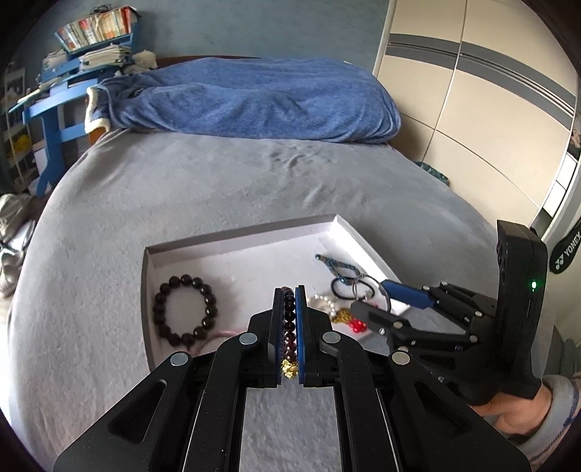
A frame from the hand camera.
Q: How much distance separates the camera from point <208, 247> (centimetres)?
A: 28 cm
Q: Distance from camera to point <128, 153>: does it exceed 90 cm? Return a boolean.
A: false
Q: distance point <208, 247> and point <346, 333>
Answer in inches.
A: 8 in
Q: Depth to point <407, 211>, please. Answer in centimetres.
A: 51 cm
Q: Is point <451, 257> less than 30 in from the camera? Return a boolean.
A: true
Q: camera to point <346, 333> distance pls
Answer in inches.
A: 9 in
